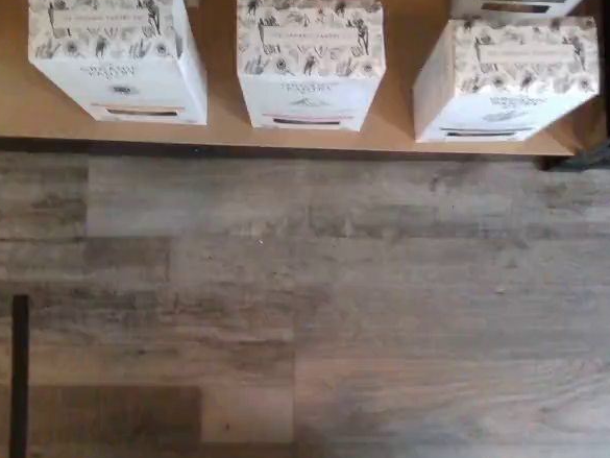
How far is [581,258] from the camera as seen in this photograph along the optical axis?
76.1 cm

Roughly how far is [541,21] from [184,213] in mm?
441

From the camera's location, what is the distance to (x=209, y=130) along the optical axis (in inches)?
27.35

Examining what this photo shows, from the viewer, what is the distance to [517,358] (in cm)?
74.4

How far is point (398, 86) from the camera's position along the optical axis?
70.6 centimetres

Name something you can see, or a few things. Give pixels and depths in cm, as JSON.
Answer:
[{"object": "white box", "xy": [509, 75], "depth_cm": 51.5}]

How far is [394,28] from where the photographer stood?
71.1 centimetres

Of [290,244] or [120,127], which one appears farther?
[290,244]

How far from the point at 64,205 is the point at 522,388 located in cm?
58.4

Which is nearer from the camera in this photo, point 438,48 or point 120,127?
point 438,48

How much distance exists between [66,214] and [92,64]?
0.280 meters

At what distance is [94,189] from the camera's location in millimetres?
757

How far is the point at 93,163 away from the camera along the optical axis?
2.493ft

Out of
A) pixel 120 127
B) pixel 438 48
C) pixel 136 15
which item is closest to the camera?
pixel 136 15

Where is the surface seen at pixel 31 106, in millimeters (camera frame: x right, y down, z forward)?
(-295, -132, 690)

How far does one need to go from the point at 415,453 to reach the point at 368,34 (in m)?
0.475

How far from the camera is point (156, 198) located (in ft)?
2.484

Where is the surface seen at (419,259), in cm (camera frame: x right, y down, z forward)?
(13.9, 3.6, 75.6)
